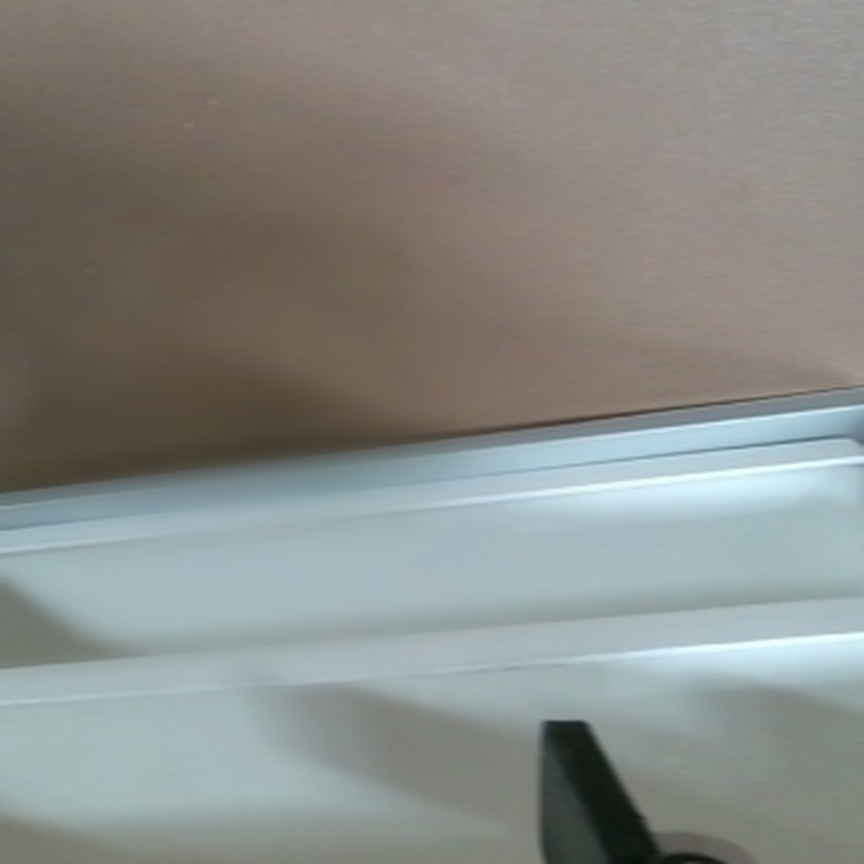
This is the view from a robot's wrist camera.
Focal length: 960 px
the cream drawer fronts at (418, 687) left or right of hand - Right
